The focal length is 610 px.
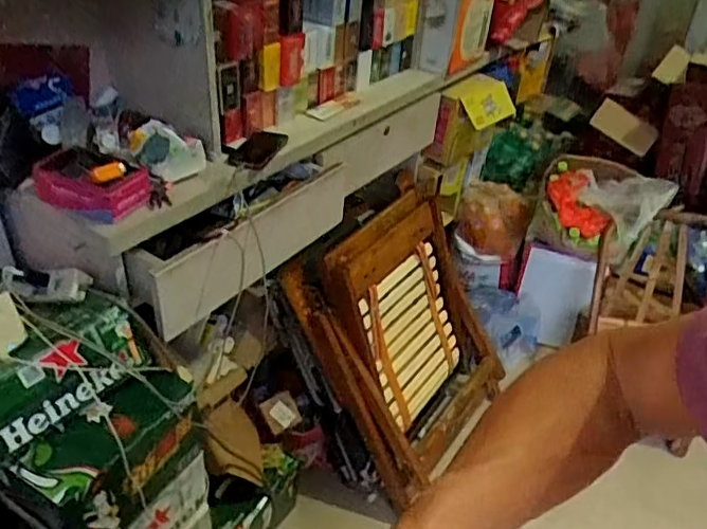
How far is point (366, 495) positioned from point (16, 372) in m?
1.169

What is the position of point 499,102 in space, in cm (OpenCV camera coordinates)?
(54.7, -61.1, 230.9)

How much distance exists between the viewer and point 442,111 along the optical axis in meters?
2.055

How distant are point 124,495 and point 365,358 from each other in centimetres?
78.5

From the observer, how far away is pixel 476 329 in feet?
7.305

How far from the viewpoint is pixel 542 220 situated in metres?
2.135

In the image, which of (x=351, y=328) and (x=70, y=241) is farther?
(x=351, y=328)

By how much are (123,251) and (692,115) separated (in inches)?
66.59

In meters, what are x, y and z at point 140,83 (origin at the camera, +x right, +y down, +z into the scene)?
(-0.510, -0.434, 1.469)

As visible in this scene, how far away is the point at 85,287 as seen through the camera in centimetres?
108.6

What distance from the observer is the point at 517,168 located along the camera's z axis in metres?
2.545

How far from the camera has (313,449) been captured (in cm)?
181.2

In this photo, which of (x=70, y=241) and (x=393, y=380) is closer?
(x=70, y=241)

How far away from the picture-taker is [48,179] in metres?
1.075

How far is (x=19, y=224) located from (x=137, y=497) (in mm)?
593

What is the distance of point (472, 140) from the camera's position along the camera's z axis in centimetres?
228.2

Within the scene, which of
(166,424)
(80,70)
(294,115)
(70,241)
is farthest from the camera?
(294,115)

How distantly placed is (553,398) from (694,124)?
5.948 ft

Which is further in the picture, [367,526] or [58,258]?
[367,526]

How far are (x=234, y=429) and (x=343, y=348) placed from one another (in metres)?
0.347

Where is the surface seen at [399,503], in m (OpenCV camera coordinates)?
(0.135, 0.698, 1.797)

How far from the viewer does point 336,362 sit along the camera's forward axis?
63.71 inches

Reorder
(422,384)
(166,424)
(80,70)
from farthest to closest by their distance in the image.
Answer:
1. (422,384)
2. (80,70)
3. (166,424)
